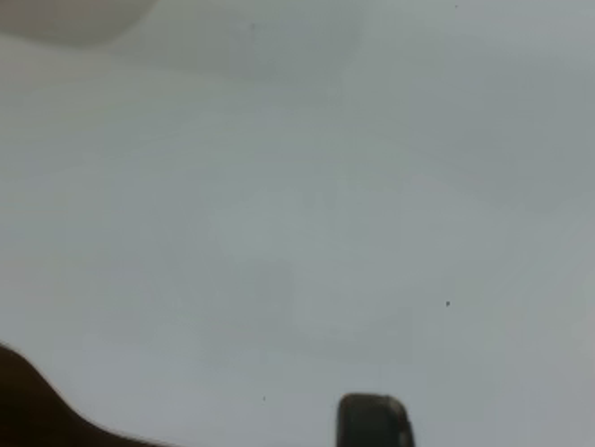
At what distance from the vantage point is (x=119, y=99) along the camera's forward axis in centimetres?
47.2

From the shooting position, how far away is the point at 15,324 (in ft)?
1.473

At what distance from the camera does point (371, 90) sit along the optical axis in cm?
47.7

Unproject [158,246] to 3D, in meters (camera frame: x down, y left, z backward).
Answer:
(0.010, 0.059, -0.459)

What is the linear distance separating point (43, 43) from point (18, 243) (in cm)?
9.1

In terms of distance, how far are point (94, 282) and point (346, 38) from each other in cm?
15.4

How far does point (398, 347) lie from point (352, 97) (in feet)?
0.359

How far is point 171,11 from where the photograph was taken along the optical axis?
48.3 centimetres

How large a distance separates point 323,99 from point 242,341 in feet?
0.364

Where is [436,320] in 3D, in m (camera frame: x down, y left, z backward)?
(0.040, -0.057, -0.456)

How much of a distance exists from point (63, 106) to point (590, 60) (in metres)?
0.231

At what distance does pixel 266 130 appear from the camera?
47.1cm

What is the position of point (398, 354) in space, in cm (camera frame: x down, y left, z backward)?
(5.4, -4.1, -45.2)

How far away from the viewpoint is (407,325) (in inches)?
17.91

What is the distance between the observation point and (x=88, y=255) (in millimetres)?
457

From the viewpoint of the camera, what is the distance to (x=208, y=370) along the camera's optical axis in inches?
17.65

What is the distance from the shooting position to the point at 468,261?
0.462m

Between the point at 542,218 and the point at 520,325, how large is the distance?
4.7 cm
